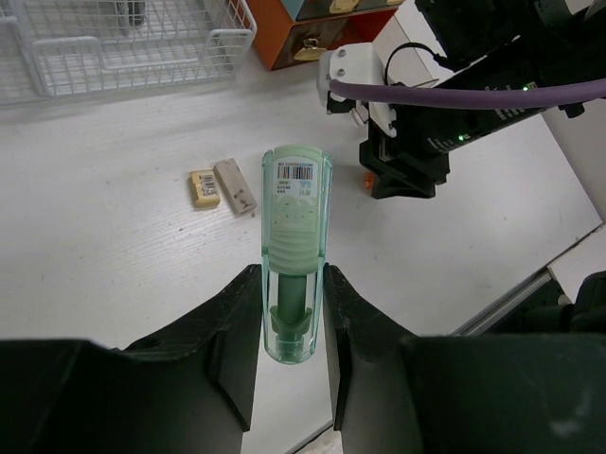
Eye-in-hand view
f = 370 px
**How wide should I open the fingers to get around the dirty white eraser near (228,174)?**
0.9 in

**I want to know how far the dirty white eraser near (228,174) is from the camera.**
14.1 in

